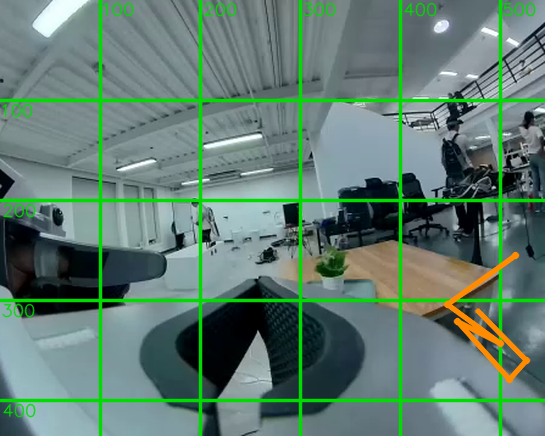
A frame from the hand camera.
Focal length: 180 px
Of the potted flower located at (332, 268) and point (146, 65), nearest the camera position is the potted flower located at (332, 268).
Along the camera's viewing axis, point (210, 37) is 1.22 meters out.
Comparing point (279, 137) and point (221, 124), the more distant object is point (279, 137).
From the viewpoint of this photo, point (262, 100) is 2.28 meters away.
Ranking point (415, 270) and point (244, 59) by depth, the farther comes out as point (244, 59).
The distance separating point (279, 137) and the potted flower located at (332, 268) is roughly 3.98 meters.
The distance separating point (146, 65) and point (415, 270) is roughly 2.91 meters.
